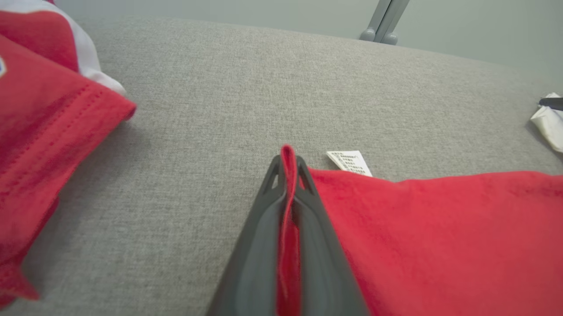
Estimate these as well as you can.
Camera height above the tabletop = 10.8 centimetres
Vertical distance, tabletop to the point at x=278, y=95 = 0.0 centimetres
